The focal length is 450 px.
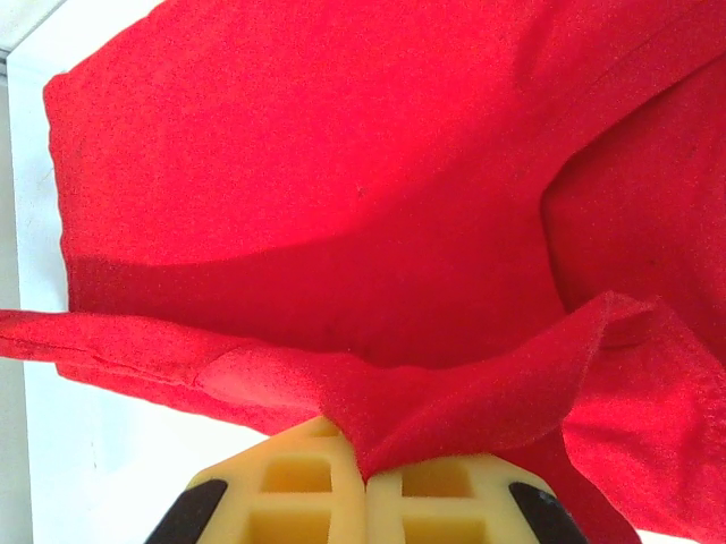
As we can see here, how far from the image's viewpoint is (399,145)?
24.1cm

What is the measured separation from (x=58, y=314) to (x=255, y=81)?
27.7 centimetres

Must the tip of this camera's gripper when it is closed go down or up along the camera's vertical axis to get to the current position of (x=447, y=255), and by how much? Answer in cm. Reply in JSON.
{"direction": "up", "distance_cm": 4.2}

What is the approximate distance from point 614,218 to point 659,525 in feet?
0.404

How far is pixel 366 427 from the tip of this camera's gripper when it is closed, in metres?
0.014

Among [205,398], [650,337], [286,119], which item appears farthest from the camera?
[205,398]

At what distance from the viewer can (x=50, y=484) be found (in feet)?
1.835

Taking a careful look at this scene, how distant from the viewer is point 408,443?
0.244ft

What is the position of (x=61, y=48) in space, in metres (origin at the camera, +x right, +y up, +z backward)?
(-0.331, 0.248, -0.489)

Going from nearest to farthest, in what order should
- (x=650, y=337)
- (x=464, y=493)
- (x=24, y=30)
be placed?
(x=464, y=493) < (x=650, y=337) < (x=24, y=30)

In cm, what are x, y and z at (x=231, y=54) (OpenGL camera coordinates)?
(-9.3, 15.7, -31.9)

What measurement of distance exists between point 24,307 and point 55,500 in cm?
24.9

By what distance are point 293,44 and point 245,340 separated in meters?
0.199

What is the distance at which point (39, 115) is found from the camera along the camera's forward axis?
1.756 ft

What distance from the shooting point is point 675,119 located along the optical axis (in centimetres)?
16.7

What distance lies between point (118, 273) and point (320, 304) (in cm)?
26.2

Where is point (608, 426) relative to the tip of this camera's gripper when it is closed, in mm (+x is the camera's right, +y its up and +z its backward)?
(100, -30, -87)

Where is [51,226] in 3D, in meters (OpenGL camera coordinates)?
(-0.368, 0.055, -0.525)

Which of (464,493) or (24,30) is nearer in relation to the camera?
(464,493)

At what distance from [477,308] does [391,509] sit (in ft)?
0.549

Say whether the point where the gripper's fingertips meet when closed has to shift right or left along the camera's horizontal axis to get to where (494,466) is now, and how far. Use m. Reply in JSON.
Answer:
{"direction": "right", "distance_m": 0.019}

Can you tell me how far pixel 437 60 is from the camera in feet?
0.741

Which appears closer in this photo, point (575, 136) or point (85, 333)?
point (575, 136)

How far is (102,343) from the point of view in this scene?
35.7 cm

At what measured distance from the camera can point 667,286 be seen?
17.0cm

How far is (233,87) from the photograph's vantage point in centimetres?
32.0
